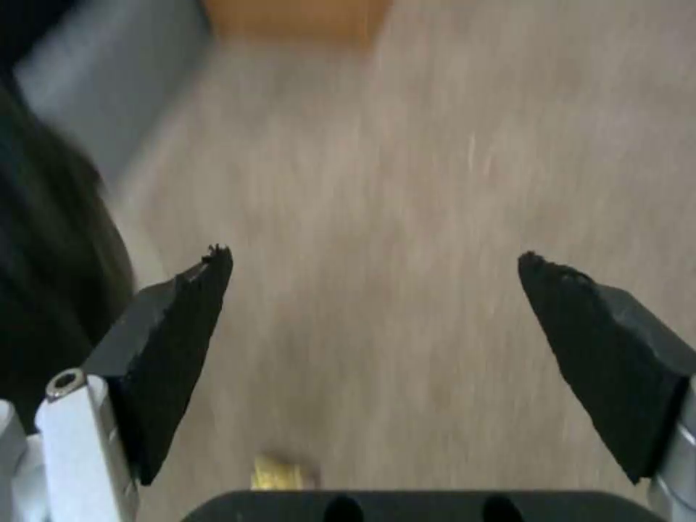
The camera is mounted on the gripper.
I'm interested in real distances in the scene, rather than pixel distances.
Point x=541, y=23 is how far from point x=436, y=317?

About 0.500 m, straight-line.

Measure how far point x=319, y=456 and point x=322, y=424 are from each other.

It comes to 0.028 m.

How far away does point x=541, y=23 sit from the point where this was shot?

Approximately 0.654 m.

